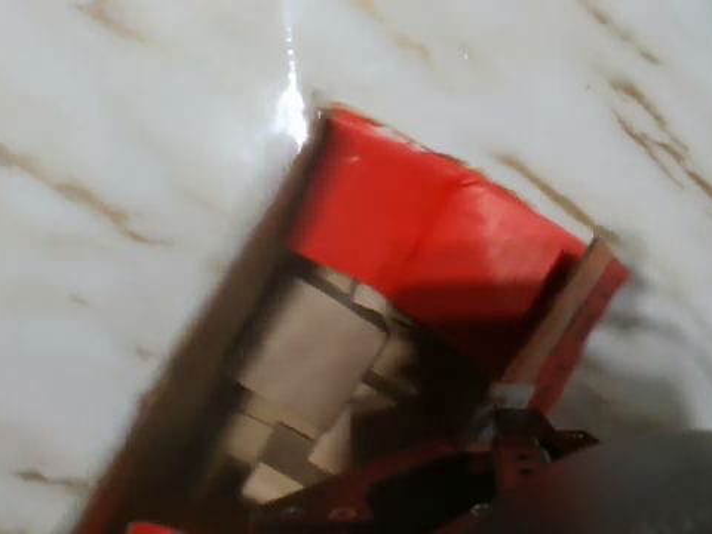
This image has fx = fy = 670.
If you measured from the camera, would the surface at [438, 195] or the surface at [472, 42] be closer? Answer: The surface at [438, 195]
Work out how far the surface at [48, 373] is from the camera's viewpoint. Report lengths in centimeters. Answer: 38.7 centimeters
Give me the range from the camera to the surface at [595, 150]. Report lengths in centimeters. Answer: 38.4 centimeters
How far is the surface at [86, 485] from where the picture was taken (centimeters)? Answer: 39.2 centimeters
Straight-line distance, the surface at [472, 42] to the surface at [86, 485] (centimeters)? Answer: 33.2 centimeters
Estimate how far from the lens the surface at [89, 252] is. Report lengths in centimeters. Answer: 38.2 centimeters
